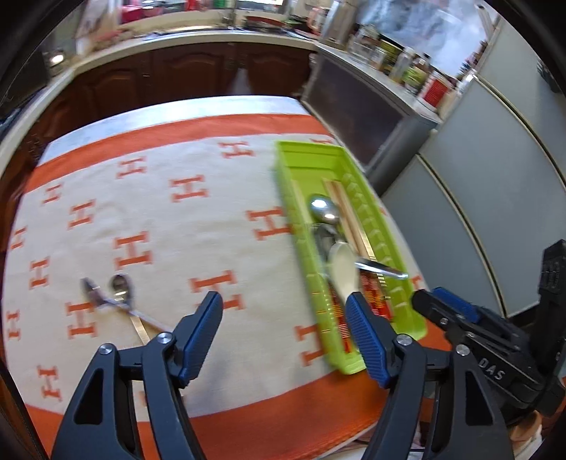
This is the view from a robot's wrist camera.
Operator: 40 cm — is the cream cloth at (212, 226) closer than that to the camera? Return a boolean.
Robot: True
Operator: Need depth of pixel (110, 232) from the camera. In centimeters, please.
Robot: 21 cm.
Operator: From this vantage point, how far off is pixel (198, 388)? In centimeters, please.
Robot: 16 cm.
Operator: In terms of depth, which comes first from the camera: pixel (144, 82) or pixel (442, 333)?
Robot: Pixel (442, 333).
Operator: Estimate the camera's range to pixel (324, 330). In centimeters, please.
Robot: 20 cm.
Operator: Could you estimate how far pixel (448, 198) is from the camera? In centimeters, please.
Robot: 48 cm.
Operator: From the camera, how far is pixel (317, 399)? In centimeters, please.
Robot: 18 cm.
